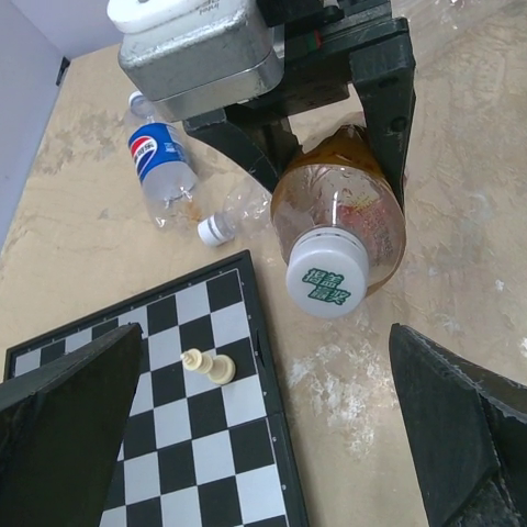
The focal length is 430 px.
<question>answer left or right: which way must the blue label move to be horizontally centred in the image?</question>
<answer>right</answer>
<question>Relative to the gripper, is the chessboard located at (204, 460) on the right or the left in this photo?</question>
<answer>left</answer>
<question>Can you tell me whether moving the gripper 2cm forward would bring its fingertips beyond the chessboard located at (204, 460)? (Y/N)</question>
<answer>N.</answer>
<question>Determine whether the gripper fingers lie to the left or right of the small white cap located at (211, 231) in image coordinates.</question>
<answer>right</answer>
<question>In the direction the gripper is pointing, would moving 60cm take the fingertips beyond the small white cap located at (211, 231)? (Y/N)</question>
<answer>Y.</answer>
<question>Which vertical direction in the frame gets the small white cap located at (211, 231) over to the chessboard located at (204, 460)?</question>
<answer>down</answer>
